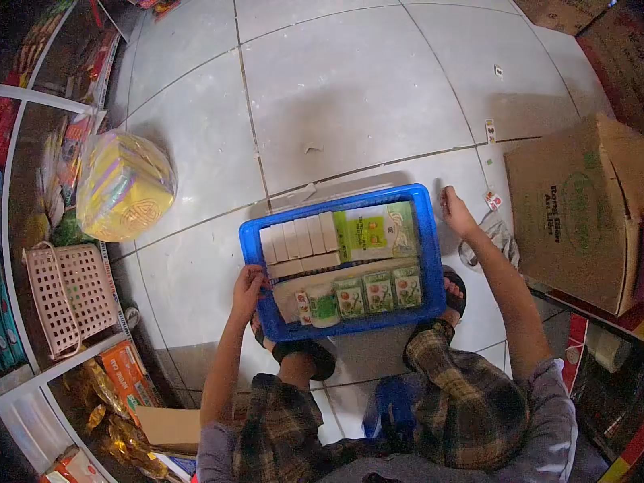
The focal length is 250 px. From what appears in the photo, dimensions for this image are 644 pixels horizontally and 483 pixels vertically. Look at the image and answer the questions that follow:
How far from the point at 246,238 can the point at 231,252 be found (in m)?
0.128

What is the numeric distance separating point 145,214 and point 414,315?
69.0 centimetres

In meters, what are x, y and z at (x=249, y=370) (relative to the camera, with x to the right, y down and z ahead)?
(-0.201, 0.348, 0.587)

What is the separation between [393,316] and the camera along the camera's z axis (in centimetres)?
47.4

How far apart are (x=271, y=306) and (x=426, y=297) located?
323mm

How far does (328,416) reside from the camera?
0.580 metres

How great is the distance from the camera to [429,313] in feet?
1.477

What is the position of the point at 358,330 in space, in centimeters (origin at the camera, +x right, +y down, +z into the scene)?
(7.6, 18.9, 49.8)

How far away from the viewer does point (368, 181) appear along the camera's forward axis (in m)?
0.514

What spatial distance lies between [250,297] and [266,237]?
0.445ft

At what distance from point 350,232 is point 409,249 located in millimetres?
125

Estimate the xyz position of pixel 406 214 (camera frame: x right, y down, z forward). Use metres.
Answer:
(0.159, -0.051, 0.445)

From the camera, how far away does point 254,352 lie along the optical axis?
591 millimetres

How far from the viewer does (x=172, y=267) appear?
614 millimetres

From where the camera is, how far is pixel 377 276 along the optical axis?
1.560 ft

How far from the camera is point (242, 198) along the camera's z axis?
56.7cm

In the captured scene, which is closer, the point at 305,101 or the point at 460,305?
the point at 460,305

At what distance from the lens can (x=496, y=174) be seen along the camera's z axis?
1.499 ft

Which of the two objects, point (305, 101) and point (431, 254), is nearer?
point (431, 254)

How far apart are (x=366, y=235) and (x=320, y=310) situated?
179 millimetres
